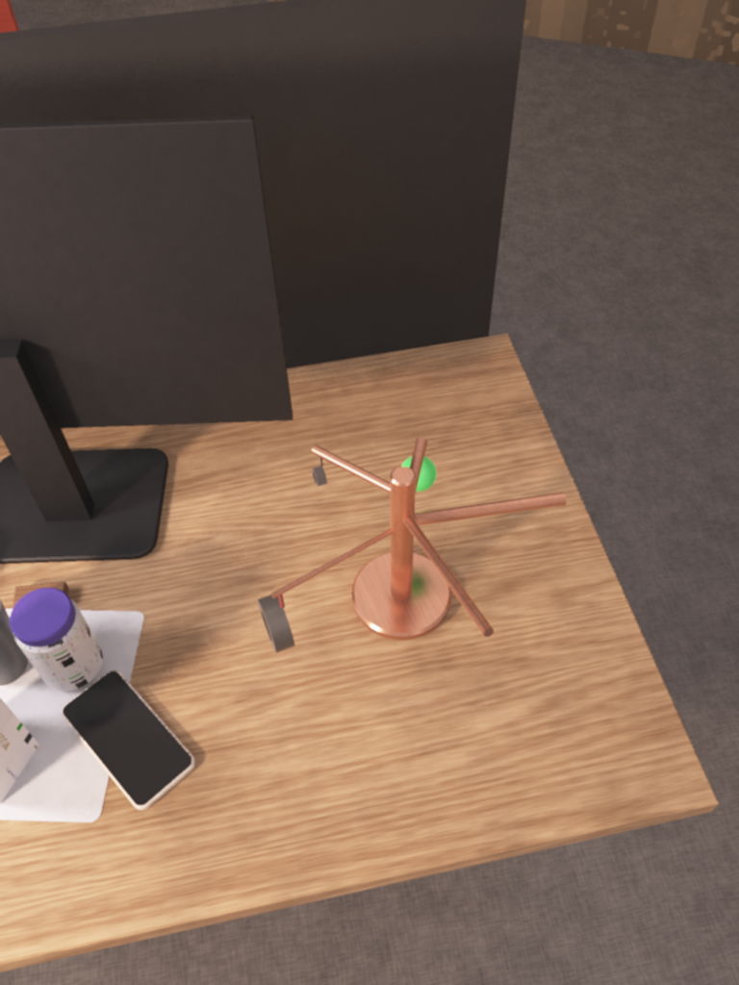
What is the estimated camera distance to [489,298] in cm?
135.3

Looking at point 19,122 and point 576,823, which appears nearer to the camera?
point 576,823

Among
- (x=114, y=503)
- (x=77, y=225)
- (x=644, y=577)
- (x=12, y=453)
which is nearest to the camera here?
(x=77, y=225)

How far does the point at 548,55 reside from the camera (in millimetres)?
3503

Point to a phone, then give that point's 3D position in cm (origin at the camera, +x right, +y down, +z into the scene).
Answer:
[128,739], at (-24.7, 25.2, 89.8)

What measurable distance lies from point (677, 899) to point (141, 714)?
3.766 ft

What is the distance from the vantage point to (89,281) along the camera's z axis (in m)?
0.82

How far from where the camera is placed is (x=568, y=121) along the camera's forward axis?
3.19m

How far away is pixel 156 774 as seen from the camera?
874 mm

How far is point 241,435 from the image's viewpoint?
116.3cm

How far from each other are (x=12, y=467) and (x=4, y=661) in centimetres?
30.7

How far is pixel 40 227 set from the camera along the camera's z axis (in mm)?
772

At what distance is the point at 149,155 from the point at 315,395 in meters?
0.52

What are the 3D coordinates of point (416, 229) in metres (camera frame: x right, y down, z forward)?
(0.065, -0.368, 1.225)

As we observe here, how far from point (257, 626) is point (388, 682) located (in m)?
0.16

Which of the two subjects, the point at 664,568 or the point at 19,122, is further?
the point at 664,568

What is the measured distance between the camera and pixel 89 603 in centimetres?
100.8

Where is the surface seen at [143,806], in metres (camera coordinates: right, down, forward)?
(-0.220, 0.306, 0.856)
